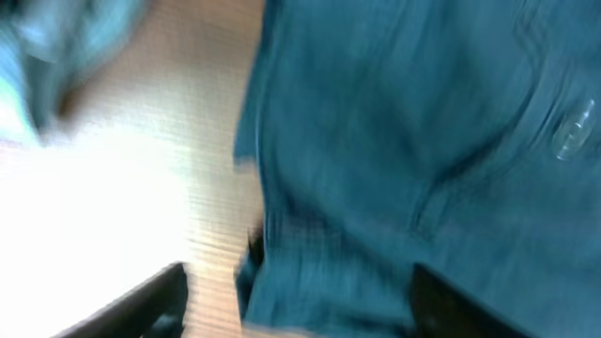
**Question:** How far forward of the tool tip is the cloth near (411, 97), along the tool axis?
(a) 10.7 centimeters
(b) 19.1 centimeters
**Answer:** a

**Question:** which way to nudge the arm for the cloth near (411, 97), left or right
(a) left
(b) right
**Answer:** b

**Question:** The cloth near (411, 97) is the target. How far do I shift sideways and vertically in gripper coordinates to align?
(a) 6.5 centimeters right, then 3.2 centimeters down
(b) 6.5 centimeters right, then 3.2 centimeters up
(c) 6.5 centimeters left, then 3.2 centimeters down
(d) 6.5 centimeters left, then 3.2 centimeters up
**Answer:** b

